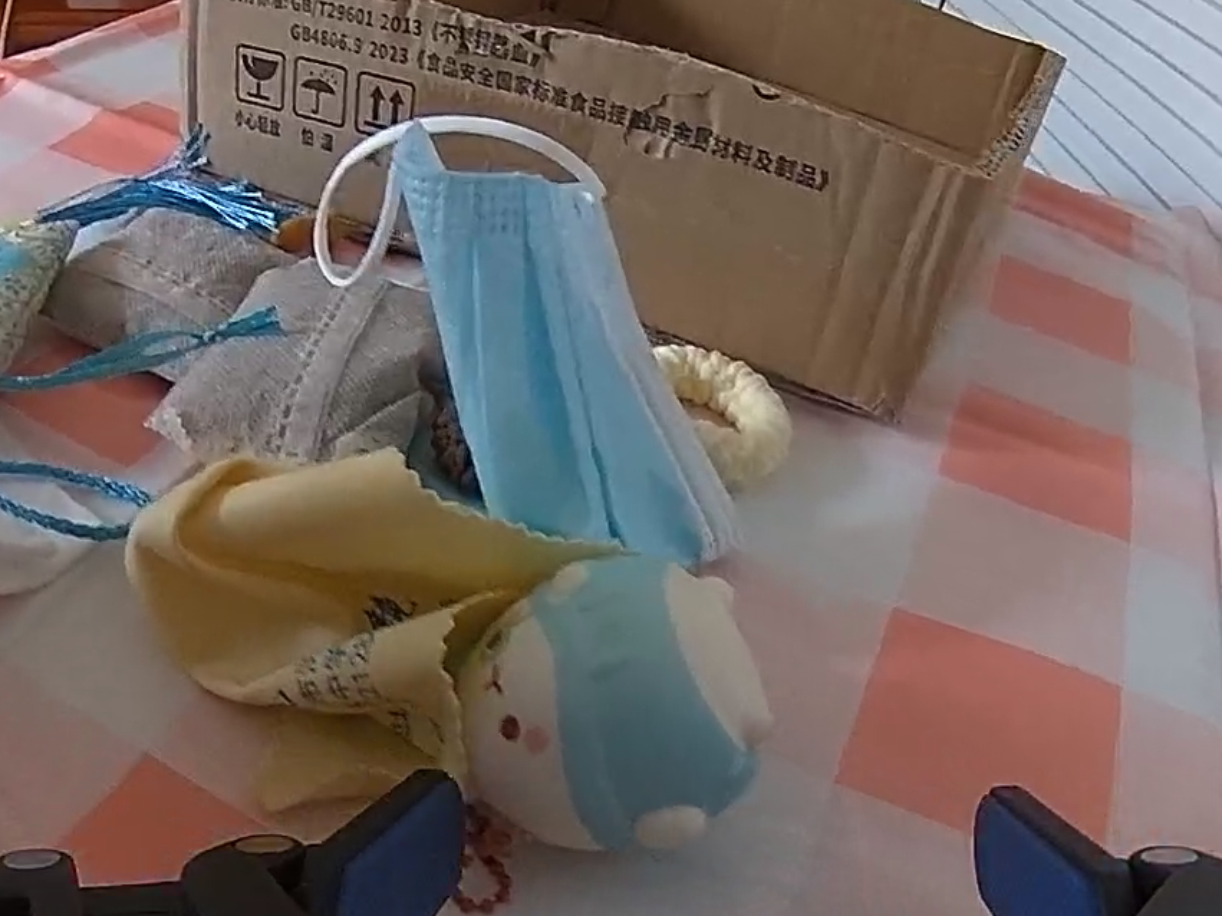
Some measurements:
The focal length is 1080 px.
Q: Which vertical edge of the frame is the closest one to the yellow cloth at (300, 585), left or right? Answer in JSON.
A: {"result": "left"}
Q: To get the yellow cloth at (300, 585) more centred, should the arm rotate the camera a bit right? Answer in JSON.
A: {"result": "no"}
